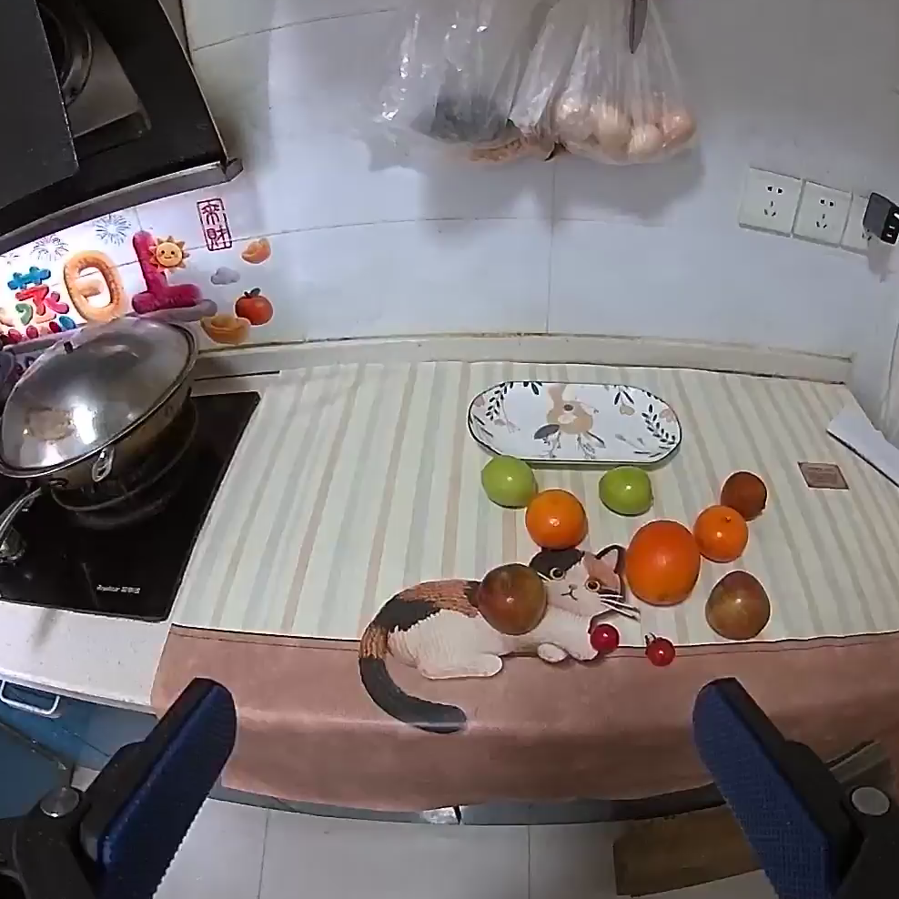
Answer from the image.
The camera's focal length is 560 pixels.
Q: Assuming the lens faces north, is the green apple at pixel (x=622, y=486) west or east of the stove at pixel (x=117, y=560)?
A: east
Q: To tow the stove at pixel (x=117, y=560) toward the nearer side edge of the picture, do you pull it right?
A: no
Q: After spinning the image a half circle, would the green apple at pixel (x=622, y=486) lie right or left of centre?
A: left
